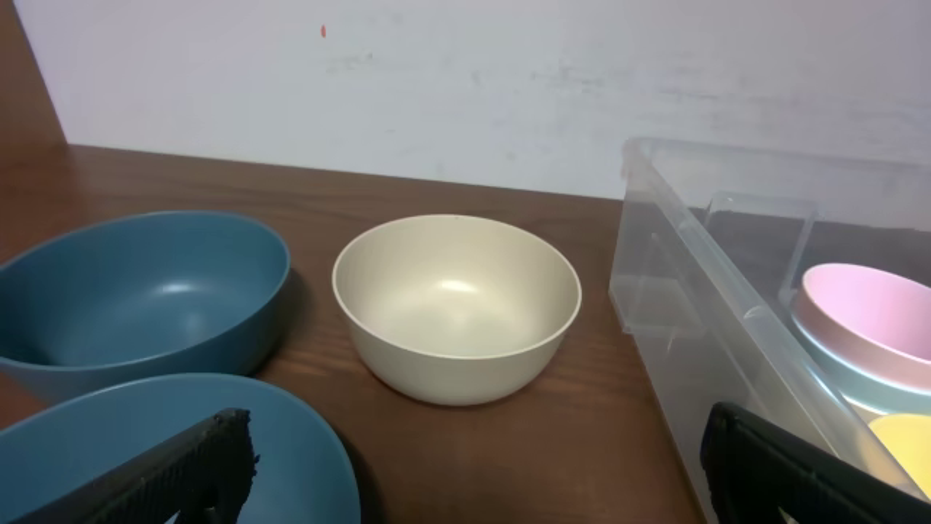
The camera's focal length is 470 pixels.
### Find: distance between gripper tips and the cream bowl at (457, 290). No need to be exact. Use a full sentence.
Right now, the cream bowl at (457, 290) is 305 mm from the gripper tips.

### Which way in the onboard image, up or down, gets the tool pointing at the yellow bowl at (904, 430)? Use a full sentence.
To point right at the yellow bowl at (904, 430), the image-frame shift for the gripper is down.

### how much further forward from fingertips to the blue dish at (140, 297)
No need to be exact. Use a full sentence.
The blue dish at (140, 297) lies ahead of the gripper tips, along the gripper axis, by 238 mm.

### Compute the lateral displacement of the pink cup at (861, 307) from the center of the fingertips. No need to be exact. Use a full sentence.
With respect to the gripper tips, the lateral displacement of the pink cup at (861, 307) is 206 mm right.

### How far ahead of the fingertips, along the gripper's axis, is the yellow bowl at (904, 430)? No need to be exact. Use a full sentence.
The along-axis distance from the fingertips to the yellow bowl at (904, 430) works out to 60 mm.

